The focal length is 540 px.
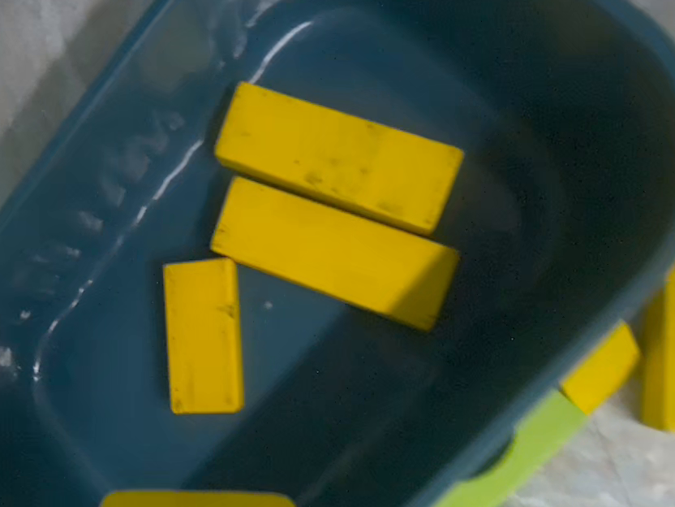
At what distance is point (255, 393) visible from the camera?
0.226 metres

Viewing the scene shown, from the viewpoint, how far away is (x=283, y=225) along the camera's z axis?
0.221 m

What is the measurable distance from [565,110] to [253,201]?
0.106 metres

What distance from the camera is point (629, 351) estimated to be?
224 mm

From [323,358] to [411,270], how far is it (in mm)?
47

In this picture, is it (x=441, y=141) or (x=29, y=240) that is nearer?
(x=29, y=240)

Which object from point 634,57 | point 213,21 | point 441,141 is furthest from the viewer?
point 441,141

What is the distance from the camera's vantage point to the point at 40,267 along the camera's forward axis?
0.199 metres

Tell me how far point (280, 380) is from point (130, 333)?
6.9 centimetres

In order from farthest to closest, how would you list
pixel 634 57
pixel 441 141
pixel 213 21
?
pixel 441 141 → pixel 213 21 → pixel 634 57

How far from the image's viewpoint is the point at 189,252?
0.232 metres

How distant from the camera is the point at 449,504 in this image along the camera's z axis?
0.201 m

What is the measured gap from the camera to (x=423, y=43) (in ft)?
0.781

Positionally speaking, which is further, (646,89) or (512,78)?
(512,78)

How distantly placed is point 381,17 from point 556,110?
0.074 metres

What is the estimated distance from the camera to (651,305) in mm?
230

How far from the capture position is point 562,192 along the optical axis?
233 mm

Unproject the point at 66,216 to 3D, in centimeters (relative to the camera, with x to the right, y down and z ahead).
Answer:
(-10.4, -1.5, 19.7)

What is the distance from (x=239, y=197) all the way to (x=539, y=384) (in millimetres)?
121

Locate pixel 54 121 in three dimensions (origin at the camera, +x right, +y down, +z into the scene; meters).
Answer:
(-0.133, -0.060, 0.244)

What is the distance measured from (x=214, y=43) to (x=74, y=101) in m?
0.081

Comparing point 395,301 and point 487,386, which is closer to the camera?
point 487,386

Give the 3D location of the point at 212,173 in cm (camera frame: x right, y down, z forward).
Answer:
(-5.5, -3.2, 23.6)
